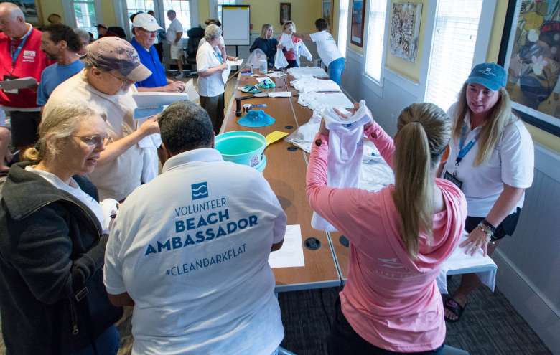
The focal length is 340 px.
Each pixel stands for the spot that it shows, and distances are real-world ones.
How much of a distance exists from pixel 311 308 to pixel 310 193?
1255 mm

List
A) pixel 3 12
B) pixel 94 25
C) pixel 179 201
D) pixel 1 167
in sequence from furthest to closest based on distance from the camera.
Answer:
pixel 94 25 → pixel 1 167 → pixel 3 12 → pixel 179 201

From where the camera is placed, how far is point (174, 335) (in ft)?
2.97

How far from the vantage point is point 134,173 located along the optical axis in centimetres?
176

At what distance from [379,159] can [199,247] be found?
1614 mm

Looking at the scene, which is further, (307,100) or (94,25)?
(94,25)

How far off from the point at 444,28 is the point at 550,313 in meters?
2.32

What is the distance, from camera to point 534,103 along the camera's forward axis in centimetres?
191

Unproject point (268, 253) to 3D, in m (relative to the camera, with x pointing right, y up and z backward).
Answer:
(-0.03, -0.23, -1.05)

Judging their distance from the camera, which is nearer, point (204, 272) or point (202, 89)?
point (204, 272)

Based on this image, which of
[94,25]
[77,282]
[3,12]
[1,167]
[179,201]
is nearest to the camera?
[179,201]

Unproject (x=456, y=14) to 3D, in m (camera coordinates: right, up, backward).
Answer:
(1.42, 1.31, -2.76)

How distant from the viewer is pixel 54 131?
110cm

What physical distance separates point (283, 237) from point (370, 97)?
14.2 ft

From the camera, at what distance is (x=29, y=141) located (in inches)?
120

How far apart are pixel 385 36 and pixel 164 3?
704cm

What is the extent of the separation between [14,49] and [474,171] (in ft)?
11.1

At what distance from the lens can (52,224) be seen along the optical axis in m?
0.95

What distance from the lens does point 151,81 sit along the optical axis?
9.27 ft

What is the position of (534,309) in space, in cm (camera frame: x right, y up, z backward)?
(143, -74, -193)

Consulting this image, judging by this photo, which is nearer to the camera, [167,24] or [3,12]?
[3,12]

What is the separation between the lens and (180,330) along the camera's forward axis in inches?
35.5

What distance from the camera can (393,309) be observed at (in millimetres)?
1033
